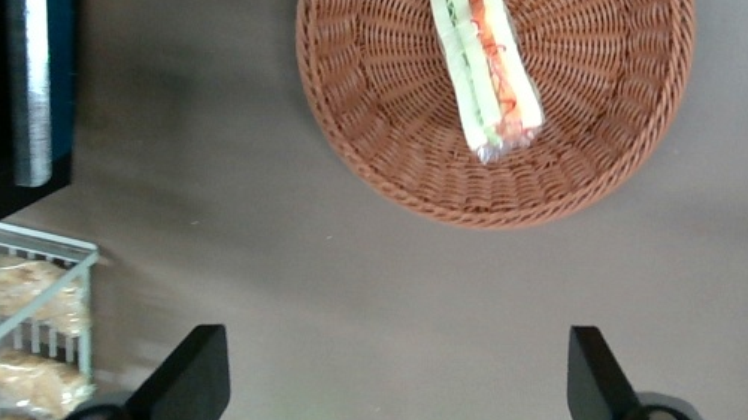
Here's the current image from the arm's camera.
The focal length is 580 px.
[request] How far must the arm move sideways so the gripper is aligned with the basket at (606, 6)? Give it in cm. Tell me briefly.
[reply] Maybe 14.0 centimetres right.
[request] How much distance separates the camera from the basket? Give it in cm. Tell me briefly.
[reply] It's about 45.2 centimetres away.
[request] Looking at the wrist camera feed, what's the up/down separation between the sandwich and the gripper's pointing line? Give it in cm. Tell me briefly.
[reply] Nudge it 7.3 centimetres up.
